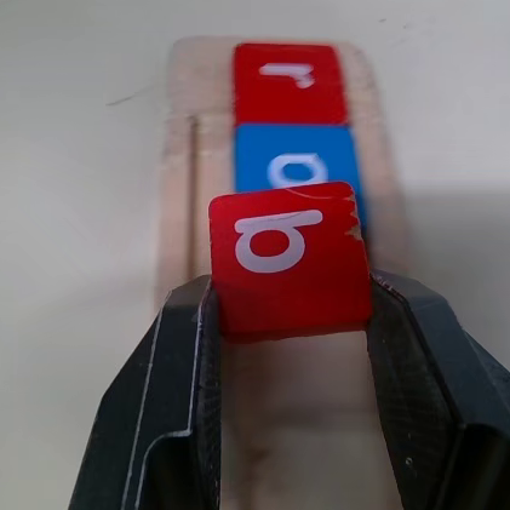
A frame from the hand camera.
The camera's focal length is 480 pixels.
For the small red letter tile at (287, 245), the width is 3.1 centimetres.
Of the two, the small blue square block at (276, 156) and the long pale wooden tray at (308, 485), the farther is the small blue square block.
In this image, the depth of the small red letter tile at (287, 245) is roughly 9.8 centimetres.
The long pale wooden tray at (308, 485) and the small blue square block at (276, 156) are 7.8 centimetres apart.
